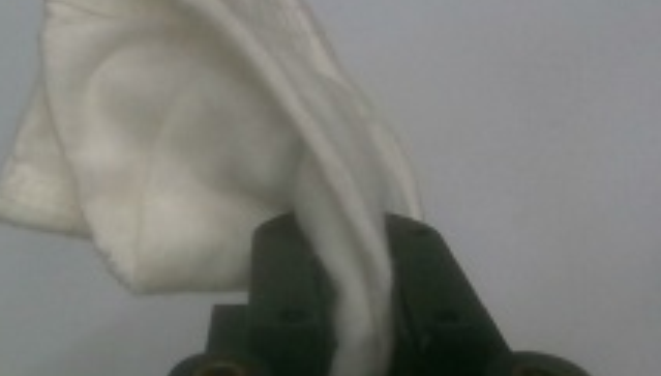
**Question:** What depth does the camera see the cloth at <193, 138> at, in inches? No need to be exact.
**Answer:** 4 inches

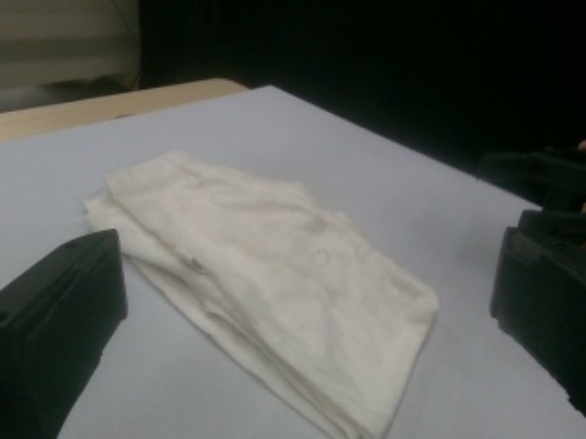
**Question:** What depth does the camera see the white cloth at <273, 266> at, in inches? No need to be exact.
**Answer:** 11 inches

